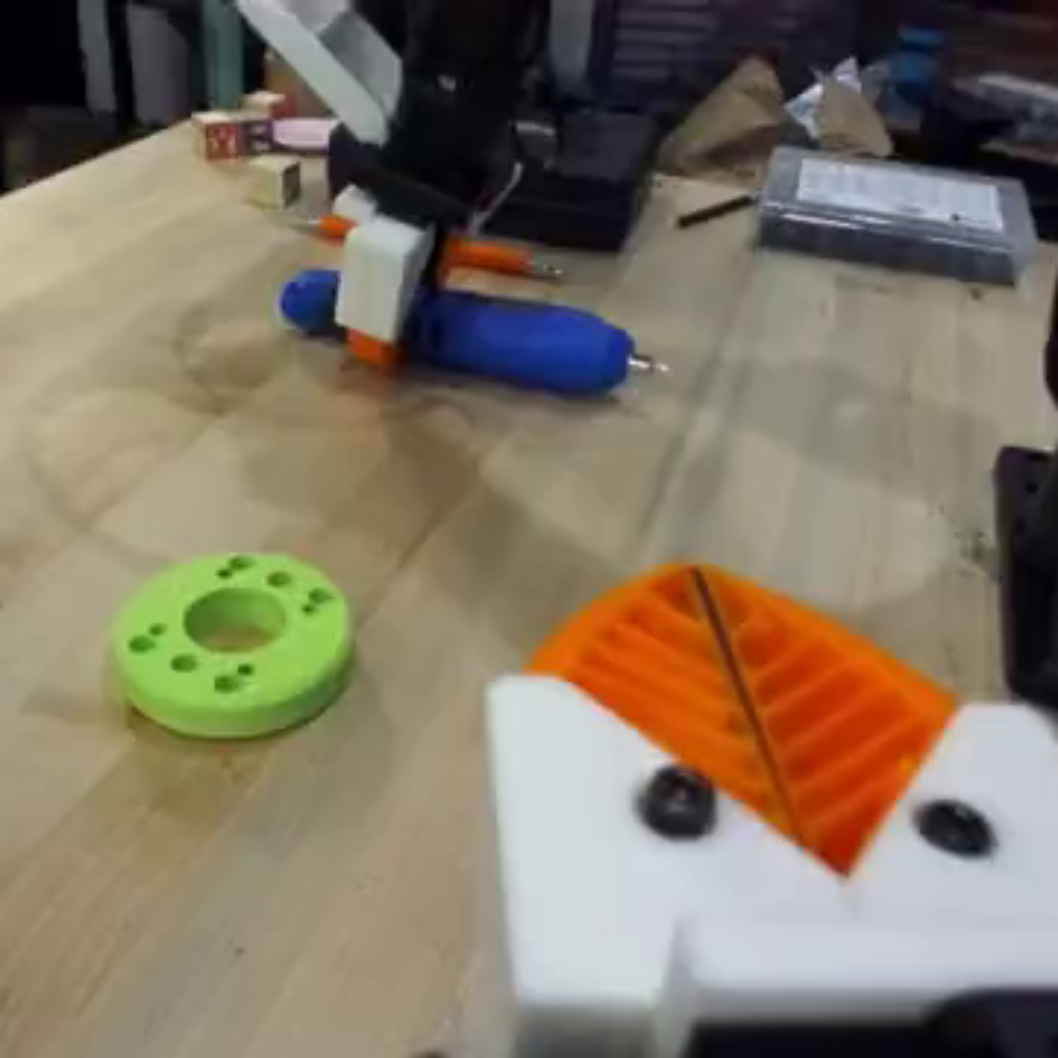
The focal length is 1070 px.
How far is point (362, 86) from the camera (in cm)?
56.4
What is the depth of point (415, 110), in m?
0.529
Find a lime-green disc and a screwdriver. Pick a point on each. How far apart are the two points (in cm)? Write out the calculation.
Lime-green disc: at (230, 636), depth ≈ 41.3 cm
Screwdriver: at (492, 251), depth ≈ 74.9 cm
Difference in the image plane ≈ 26.6 cm
Depth difference = 74.9 - 41.3 = 33.6 cm
Straight-line distance = √(difference in the image plane² + depth difference²) = √(26.6² + 33.6²) = 42.9 cm
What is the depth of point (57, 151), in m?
2.344
